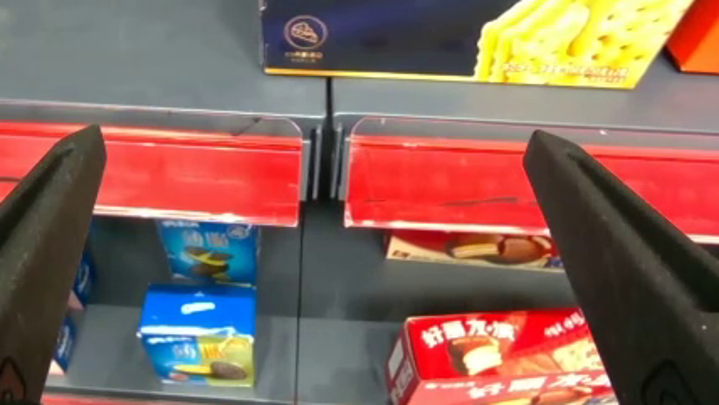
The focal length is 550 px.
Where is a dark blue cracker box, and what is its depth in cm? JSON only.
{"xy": [199, 320], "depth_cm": 48.2}
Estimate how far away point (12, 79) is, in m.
0.243
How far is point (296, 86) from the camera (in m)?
0.240
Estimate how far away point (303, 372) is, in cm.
57.8
